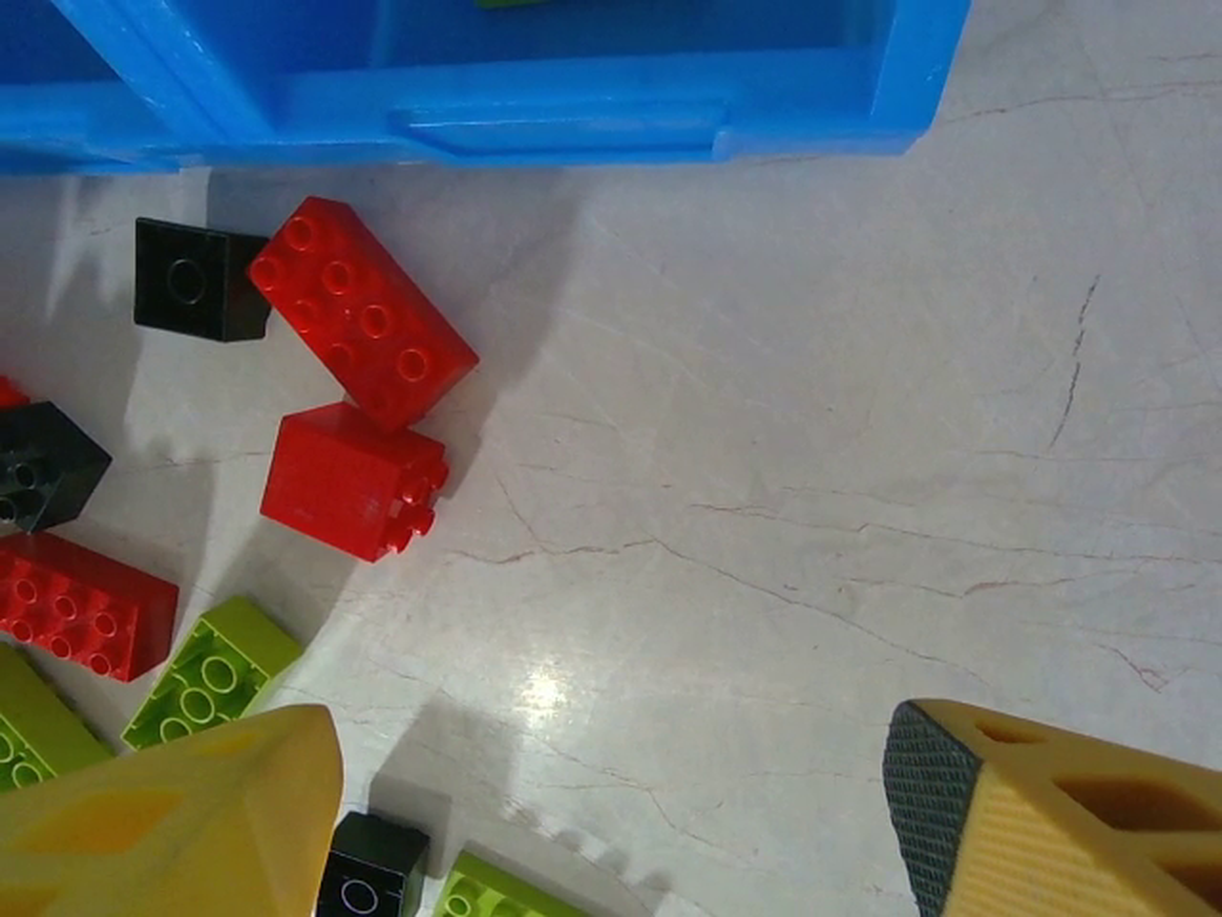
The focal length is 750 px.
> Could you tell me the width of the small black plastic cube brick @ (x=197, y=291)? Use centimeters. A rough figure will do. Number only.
4
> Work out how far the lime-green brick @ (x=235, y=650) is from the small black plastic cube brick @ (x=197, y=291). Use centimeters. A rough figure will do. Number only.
12
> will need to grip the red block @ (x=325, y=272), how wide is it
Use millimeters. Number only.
35
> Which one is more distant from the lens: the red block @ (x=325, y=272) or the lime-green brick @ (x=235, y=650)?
lime-green brick
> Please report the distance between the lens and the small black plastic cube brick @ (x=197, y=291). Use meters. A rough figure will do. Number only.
0.22
